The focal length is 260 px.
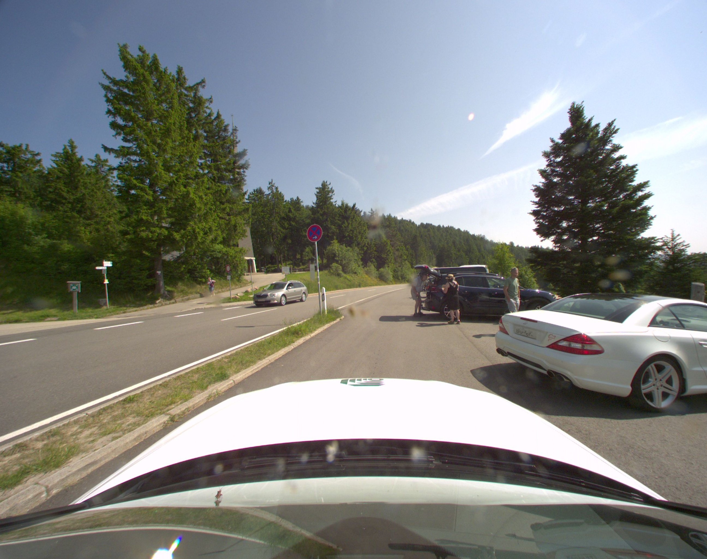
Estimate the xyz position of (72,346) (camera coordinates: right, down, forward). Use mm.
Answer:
(-6986, 1655, 6465)

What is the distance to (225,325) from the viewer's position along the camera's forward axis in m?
8.92

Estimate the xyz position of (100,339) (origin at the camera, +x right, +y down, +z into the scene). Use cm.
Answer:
(-713, 167, 732)

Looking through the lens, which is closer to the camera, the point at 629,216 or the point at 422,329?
the point at 422,329

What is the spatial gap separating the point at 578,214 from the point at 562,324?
14.7 meters

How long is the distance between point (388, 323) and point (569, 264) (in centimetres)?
1663

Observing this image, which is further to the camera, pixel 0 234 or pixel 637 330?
pixel 0 234

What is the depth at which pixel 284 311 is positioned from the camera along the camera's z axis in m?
12.4

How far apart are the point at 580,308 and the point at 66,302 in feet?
88.1

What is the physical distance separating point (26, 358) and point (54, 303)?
17.2 meters

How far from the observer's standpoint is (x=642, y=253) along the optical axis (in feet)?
45.9

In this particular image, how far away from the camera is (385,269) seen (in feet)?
237

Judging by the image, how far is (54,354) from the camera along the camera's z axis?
5623 mm

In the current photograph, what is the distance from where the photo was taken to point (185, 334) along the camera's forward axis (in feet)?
24.7

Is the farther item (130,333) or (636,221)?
(636,221)

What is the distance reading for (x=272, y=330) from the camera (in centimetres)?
769

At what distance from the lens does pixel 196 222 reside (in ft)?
69.7

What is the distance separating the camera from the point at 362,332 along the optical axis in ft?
24.3

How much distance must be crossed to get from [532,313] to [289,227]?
221ft

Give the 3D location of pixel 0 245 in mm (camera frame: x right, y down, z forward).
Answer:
(-24796, -2210, 18345)

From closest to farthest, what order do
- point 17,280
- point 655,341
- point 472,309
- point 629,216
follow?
point 655,341 → point 472,309 → point 629,216 → point 17,280

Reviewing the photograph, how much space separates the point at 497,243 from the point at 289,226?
2117 inches

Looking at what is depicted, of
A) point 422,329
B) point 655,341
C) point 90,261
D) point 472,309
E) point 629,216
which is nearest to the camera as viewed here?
point 655,341
